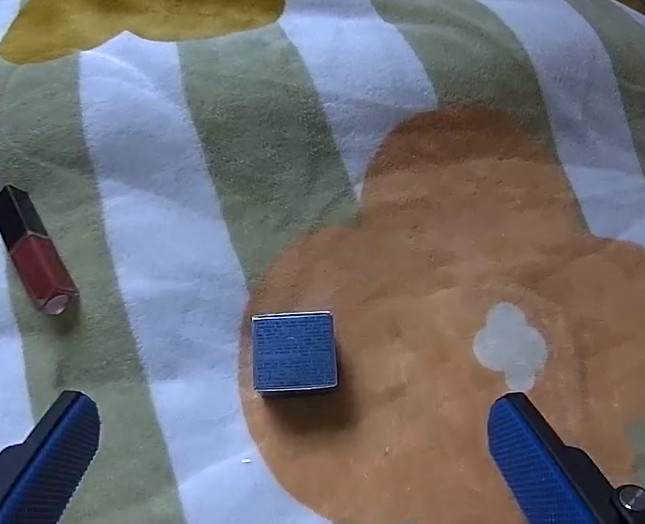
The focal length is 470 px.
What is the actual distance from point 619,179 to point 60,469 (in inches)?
13.19

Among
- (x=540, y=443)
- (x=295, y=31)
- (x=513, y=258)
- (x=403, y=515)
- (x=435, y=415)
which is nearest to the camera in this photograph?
(x=540, y=443)

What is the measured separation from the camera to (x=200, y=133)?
25.3 cm

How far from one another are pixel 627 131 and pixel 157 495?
0.367 metres

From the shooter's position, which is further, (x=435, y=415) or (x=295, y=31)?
(x=295, y=31)

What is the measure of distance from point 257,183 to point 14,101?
0.180 m

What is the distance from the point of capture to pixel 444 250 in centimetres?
25.0

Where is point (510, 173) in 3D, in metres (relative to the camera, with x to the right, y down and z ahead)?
(0.116, -0.054, 0.264)

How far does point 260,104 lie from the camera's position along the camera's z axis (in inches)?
10.06

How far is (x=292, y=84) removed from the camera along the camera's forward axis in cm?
25.8

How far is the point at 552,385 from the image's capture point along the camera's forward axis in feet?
0.726

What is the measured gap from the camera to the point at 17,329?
0.221 metres

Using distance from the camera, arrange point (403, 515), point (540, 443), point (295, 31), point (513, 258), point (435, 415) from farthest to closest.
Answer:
point (295, 31), point (513, 258), point (435, 415), point (403, 515), point (540, 443)

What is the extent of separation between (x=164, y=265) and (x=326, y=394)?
0.110 metres

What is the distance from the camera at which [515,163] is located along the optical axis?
265mm

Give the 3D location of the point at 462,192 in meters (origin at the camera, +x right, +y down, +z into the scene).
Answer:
(0.082, -0.040, 0.260)

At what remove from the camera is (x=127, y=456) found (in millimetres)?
204

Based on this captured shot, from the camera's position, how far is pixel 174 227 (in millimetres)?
247

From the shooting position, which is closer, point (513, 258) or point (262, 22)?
point (513, 258)

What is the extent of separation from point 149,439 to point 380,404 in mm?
117

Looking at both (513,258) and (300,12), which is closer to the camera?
(513,258)

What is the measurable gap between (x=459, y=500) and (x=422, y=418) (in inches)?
1.78

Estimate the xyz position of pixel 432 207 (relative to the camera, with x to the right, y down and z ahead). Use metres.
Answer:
(0.063, -0.031, 0.257)
